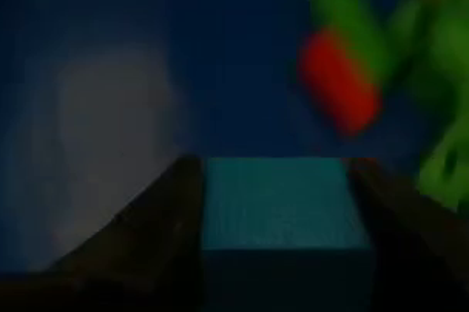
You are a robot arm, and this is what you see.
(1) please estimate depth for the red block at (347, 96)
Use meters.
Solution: 0.320 metres
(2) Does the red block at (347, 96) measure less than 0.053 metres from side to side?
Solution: Yes
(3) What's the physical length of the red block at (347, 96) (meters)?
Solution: 0.066 metres
